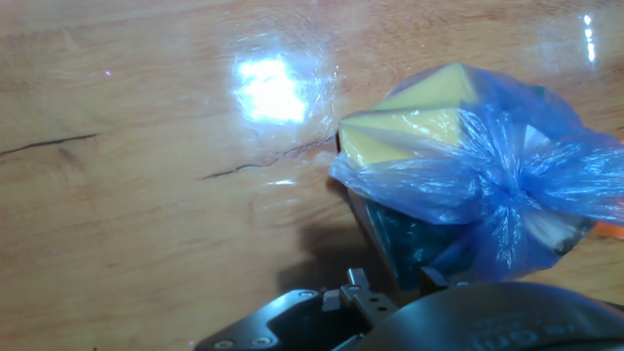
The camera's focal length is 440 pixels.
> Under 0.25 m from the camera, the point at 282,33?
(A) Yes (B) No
(B) No
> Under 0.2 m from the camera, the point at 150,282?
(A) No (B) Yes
(A) No
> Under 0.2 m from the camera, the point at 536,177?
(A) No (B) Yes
(A) No
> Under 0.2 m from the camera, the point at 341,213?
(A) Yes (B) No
(B) No
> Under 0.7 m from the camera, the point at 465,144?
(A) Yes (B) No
(A) Yes
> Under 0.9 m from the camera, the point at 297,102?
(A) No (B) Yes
(B) Yes
